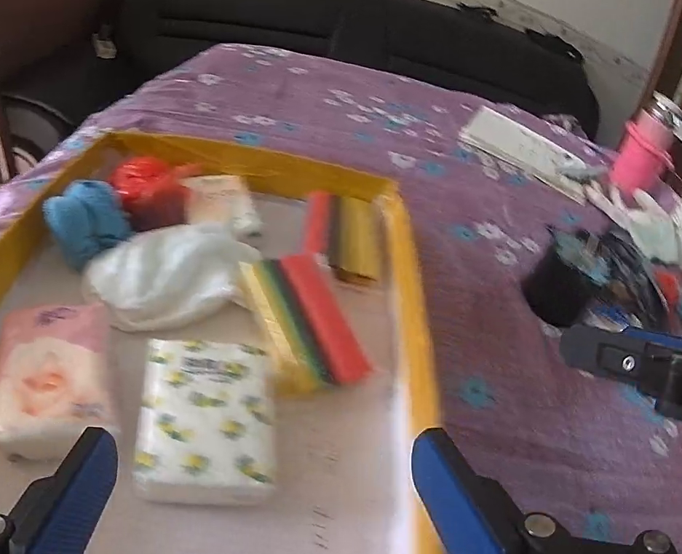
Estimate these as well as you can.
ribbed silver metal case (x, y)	Not in frame.
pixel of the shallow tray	(410, 289)
